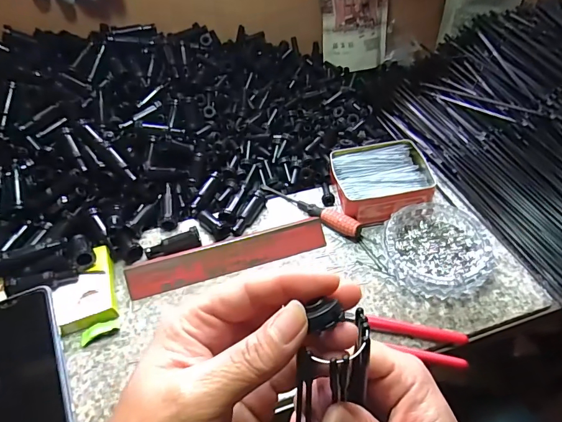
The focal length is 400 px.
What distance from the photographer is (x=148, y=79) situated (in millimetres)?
617

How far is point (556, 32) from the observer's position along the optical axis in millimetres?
635

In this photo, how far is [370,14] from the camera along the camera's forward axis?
0.730m

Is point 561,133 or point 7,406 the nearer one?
point 7,406

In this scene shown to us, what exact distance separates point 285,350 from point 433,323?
11.97 inches

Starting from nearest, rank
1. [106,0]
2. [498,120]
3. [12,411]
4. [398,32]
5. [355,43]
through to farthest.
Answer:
[12,411], [498,120], [106,0], [355,43], [398,32]

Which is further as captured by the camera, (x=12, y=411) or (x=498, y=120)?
(x=498, y=120)

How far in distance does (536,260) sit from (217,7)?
643 mm

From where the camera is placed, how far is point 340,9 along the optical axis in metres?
0.713

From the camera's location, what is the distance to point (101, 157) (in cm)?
55.2

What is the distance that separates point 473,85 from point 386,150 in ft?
0.780

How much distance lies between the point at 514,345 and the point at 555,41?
75.4 centimetres

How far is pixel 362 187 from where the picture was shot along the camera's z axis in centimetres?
51.0

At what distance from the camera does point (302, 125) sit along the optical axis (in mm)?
613

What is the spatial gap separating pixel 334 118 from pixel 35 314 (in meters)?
0.449

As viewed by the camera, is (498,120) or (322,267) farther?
(498,120)

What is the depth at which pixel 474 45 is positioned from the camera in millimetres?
665

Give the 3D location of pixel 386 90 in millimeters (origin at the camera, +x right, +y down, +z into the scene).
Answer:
(198, -224, 729)

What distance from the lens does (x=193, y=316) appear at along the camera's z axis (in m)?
0.183

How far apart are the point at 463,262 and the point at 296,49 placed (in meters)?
0.529

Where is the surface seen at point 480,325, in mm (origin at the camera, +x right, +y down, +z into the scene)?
(212, 122, 407)

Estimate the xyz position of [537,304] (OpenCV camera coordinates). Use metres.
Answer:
(0.283, 0.103, 0.417)

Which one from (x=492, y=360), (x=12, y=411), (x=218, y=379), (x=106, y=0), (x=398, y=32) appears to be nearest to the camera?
(x=218, y=379)
